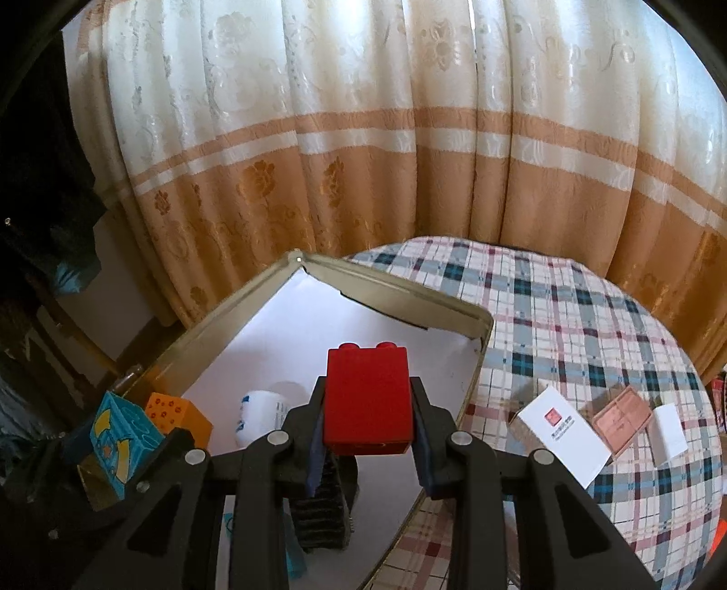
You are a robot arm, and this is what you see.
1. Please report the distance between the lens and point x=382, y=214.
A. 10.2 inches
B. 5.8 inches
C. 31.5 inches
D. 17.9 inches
D
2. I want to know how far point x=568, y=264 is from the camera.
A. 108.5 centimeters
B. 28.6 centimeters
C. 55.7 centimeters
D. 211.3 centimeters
B
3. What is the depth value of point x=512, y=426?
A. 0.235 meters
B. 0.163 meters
B
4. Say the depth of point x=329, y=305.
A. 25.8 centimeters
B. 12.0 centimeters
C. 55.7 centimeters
A
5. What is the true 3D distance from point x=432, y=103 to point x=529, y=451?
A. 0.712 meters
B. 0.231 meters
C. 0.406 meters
C
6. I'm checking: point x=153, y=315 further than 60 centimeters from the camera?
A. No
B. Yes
B
